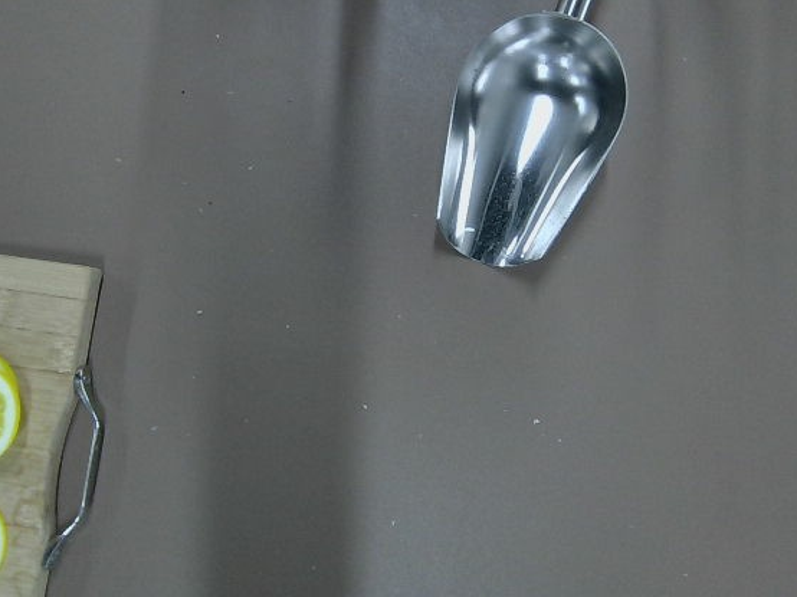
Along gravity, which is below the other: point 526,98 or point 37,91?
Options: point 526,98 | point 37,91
point 37,91

